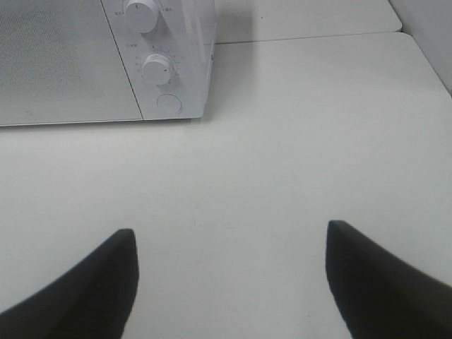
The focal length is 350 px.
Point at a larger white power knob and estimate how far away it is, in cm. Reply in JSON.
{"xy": [142, 12], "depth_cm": 40.0}
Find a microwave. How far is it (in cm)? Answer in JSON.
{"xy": [82, 60], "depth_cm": 46.7}
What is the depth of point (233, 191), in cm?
45.1
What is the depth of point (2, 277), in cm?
39.7
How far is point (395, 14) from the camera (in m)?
0.72
